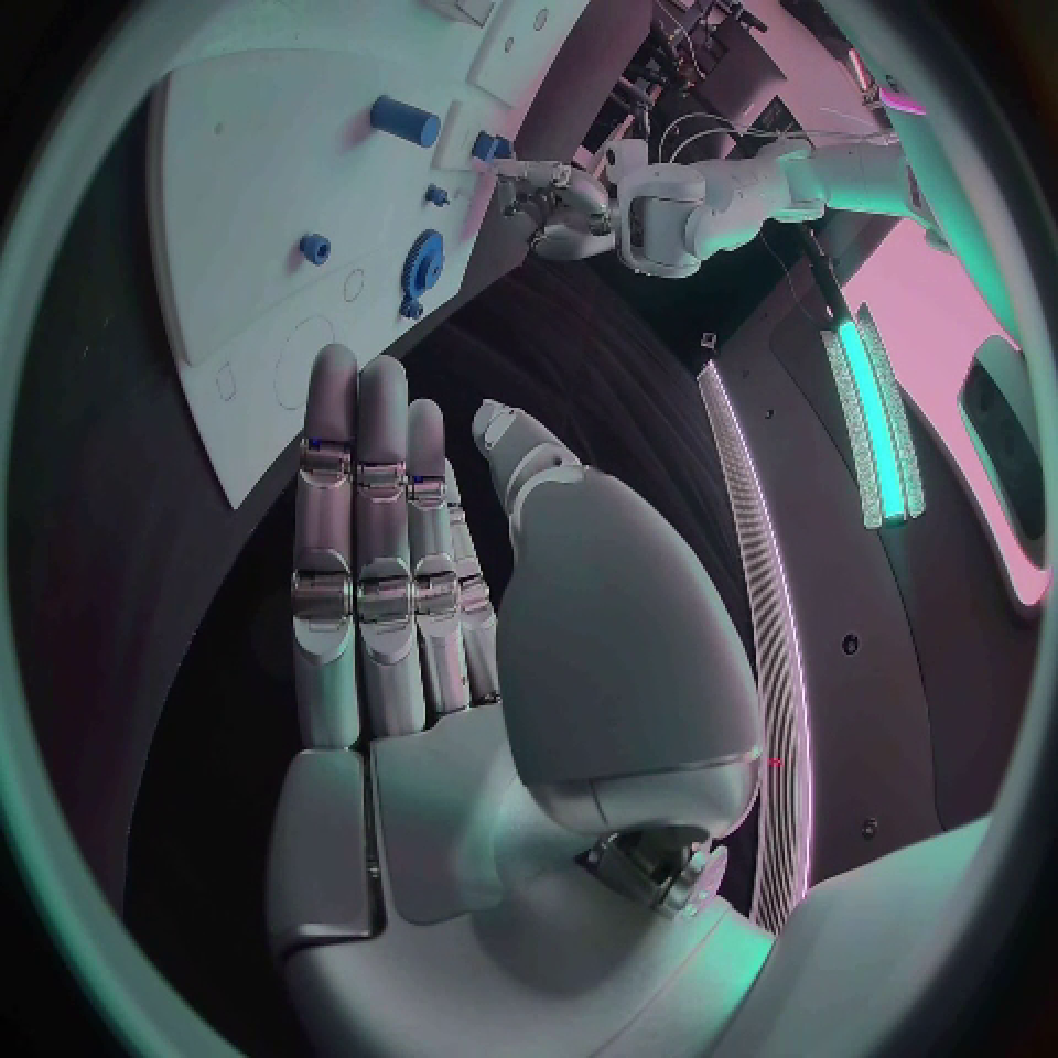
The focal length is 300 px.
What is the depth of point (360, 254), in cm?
16.5
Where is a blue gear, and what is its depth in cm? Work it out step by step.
Position in the image: (424, 263)
Endpoints: (408, 296), (439, 234)
Apparent size = √((439 - 408)² + (296 - 234)²) = 69 px
True size ≈ 5.9 cm
Distance = focal length × true size / apparent size = 300 × 5.9 / 69 = 25.7 cm
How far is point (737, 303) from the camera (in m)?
2.320
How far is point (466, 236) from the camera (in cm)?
31.2
